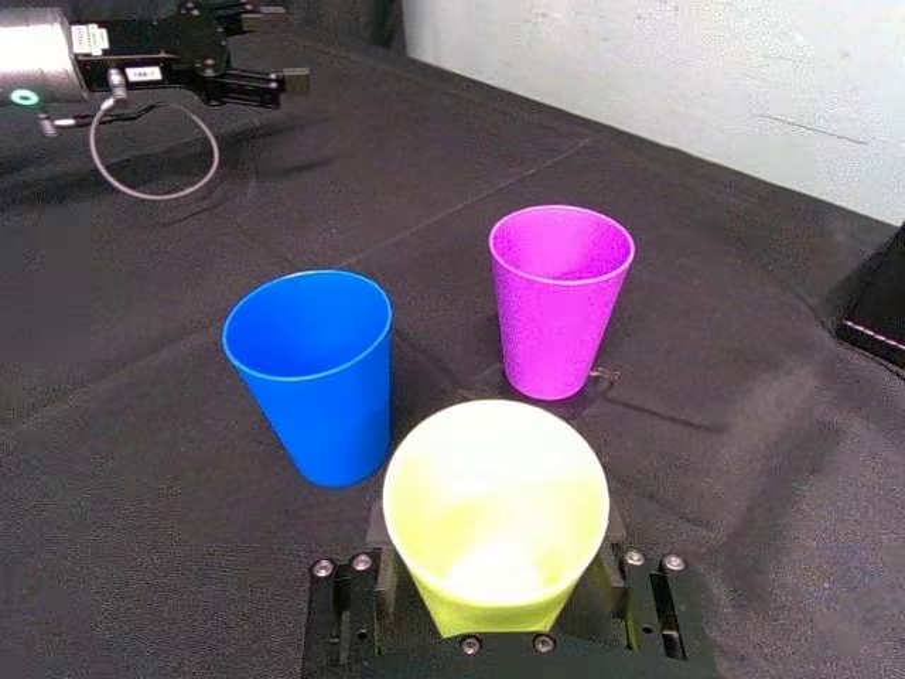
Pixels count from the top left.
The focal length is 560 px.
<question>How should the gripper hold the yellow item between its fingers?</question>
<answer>Gently, without squeezing too hard.</answer>
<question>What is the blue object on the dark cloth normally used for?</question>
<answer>It is normally used for holding beverages to drink.</answer>
<question>Ignore everything else; how wide is the purple cup @ (559, 294) (cm)?</question>
<answer>5.3 centimetres</answer>
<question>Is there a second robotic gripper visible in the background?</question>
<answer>Yes, there is.</answer>
